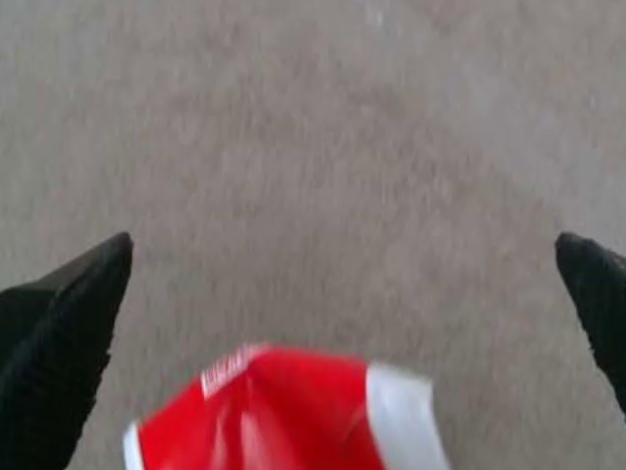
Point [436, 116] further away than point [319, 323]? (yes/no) Yes
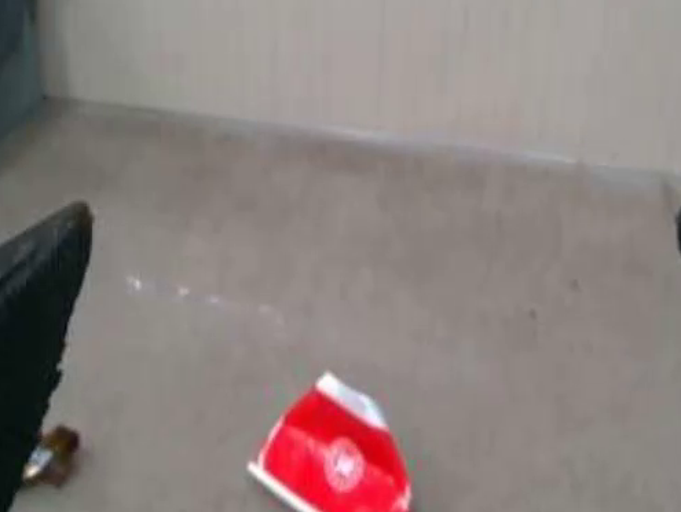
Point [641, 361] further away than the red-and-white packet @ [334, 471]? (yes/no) Yes
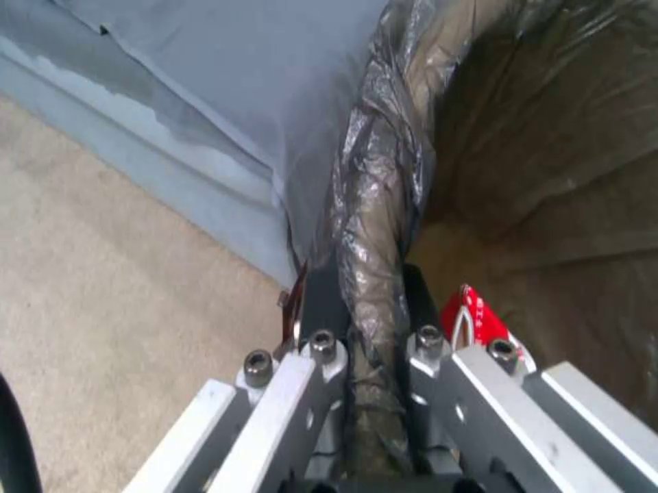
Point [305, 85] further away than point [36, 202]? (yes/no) No
